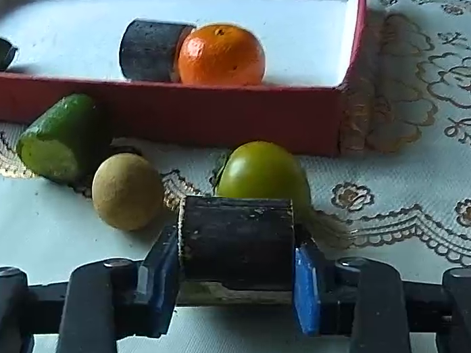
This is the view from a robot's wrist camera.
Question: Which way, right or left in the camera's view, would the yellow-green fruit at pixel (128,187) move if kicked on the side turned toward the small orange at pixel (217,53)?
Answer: left

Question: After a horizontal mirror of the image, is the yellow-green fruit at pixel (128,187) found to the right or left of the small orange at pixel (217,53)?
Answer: right

